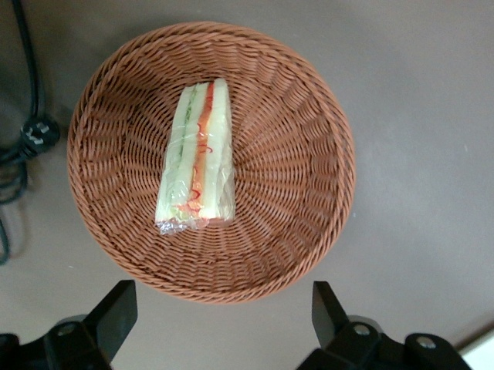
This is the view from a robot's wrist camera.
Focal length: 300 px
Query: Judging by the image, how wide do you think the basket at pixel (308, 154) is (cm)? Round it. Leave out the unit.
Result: 29
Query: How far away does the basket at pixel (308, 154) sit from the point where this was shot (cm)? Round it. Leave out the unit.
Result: 33
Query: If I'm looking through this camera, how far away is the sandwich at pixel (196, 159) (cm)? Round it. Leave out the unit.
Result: 25
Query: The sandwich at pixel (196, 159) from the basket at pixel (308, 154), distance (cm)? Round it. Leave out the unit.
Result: 14
